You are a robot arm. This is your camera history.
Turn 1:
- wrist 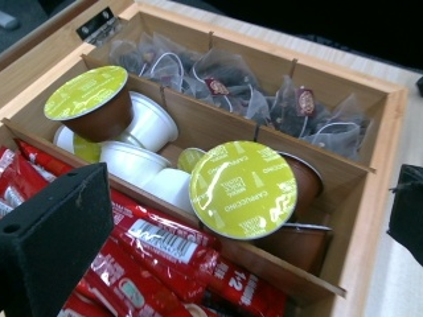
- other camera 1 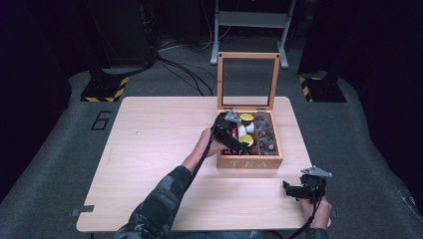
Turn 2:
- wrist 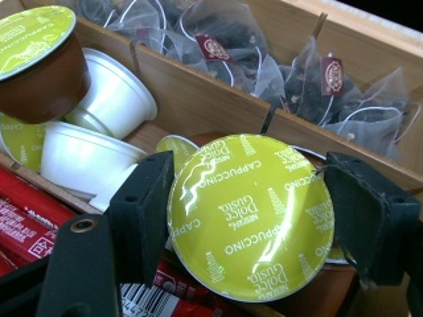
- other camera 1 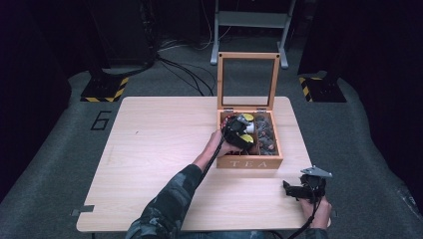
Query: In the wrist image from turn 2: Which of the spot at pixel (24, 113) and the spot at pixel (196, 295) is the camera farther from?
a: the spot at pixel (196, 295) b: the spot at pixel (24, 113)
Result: b
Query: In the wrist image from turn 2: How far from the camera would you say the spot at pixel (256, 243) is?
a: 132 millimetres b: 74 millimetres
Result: b
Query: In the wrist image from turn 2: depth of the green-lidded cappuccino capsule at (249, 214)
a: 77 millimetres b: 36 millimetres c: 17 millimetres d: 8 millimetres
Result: a
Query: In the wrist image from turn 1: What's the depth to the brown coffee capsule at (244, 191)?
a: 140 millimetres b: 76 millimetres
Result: a
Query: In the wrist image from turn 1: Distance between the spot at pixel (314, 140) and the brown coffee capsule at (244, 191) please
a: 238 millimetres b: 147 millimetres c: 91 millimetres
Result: c
